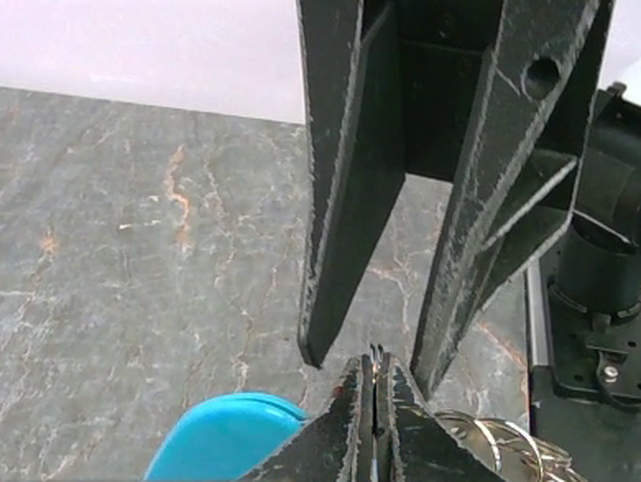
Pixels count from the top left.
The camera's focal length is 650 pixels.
Is the surface at (x=160, y=107) set back farther from the camera than the surface at (x=311, y=301)?
[A] No
[B] Yes
B
Is the curved blue tag seen at (x=229, y=430) set back farther from the camera than the surface at (x=43, y=204)?
[A] No
[B] Yes
A
Is the surface at (x=561, y=2) set back farther from the camera than the surface at (x=117, y=300)?
[A] Yes
[B] No
B
Is the surface at (x=83, y=318) set back farther from the camera than the surface at (x=171, y=226)?
[A] No
[B] Yes
A
Distance, the surface at (x=171, y=226) to the curved blue tag seen at (x=229, y=430)?
[A] 0.222 m
[B] 0.686 m
[C] 1.206 m
[D] 0.390 m
D
